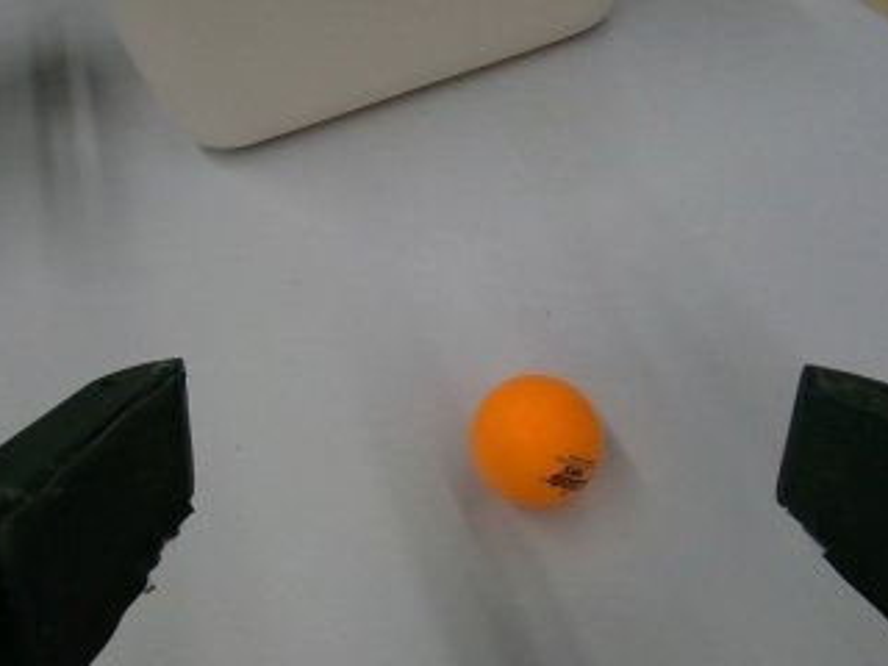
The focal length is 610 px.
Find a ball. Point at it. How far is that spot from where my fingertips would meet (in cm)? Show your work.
Where the fingertips would meet: pixel (471, 368), depth ≈ 11.2 cm
Ball: pixel (536, 442), depth ≈ 17.1 cm
Forward = object depth - fingertip depth = 17.1 - 11.2 = 5.9 cm
Right of the fingertips ≈ 2.3 cm
Down from the fingertips ≈ 2.5 cm
Distance = √(forward² + right² + down²) = √(5.9² + 2.3² + 2.5²) = 6.8 cm
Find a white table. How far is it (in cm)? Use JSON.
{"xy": [392, 278], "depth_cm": 25.2}
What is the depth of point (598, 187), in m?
0.265
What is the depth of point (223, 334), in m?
0.248
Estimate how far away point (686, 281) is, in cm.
23.5
